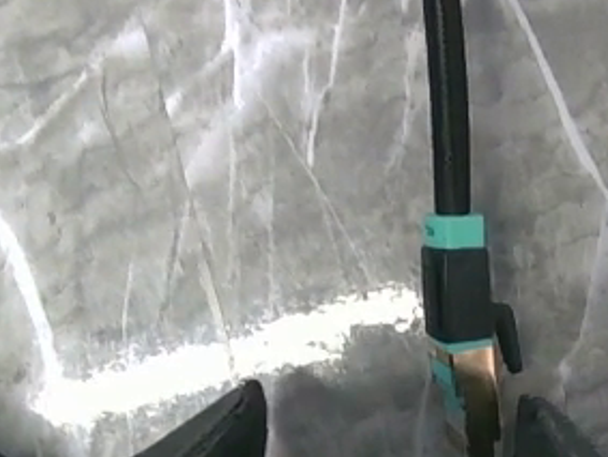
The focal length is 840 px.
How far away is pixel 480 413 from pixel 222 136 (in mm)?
72

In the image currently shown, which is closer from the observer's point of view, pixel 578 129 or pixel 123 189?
pixel 578 129

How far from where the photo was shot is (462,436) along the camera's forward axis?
0.140 m

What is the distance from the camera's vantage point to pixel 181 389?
164 millimetres

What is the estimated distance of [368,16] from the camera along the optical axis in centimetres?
16.0

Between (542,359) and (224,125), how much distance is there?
7.4cm

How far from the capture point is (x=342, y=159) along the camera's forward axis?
159mm

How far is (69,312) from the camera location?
171mm

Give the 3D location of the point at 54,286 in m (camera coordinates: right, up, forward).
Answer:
(-0.048, -0.012, 0.172)

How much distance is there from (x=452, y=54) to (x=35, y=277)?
92 mm

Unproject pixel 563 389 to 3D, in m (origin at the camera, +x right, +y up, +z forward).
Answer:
(0.047, -0.029, 0.146)

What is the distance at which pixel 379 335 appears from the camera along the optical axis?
0.508 ft

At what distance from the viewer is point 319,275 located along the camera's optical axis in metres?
0.159

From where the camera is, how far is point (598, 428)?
0.143 metres

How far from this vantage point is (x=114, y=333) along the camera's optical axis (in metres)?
0.168

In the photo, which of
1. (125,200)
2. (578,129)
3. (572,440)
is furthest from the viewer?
(125,200)

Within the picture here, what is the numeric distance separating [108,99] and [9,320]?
48mm

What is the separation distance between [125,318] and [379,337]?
0.050 metres

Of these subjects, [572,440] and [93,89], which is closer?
[572,440]

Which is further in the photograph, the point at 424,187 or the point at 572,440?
the point at 424,187

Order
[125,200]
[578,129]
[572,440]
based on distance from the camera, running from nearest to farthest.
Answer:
1. [572,440]
2. [578,129]
3. [125,200]

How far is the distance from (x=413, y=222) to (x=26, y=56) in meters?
0.083

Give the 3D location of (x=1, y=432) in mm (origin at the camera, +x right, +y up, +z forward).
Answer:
(-60, -41, 173)
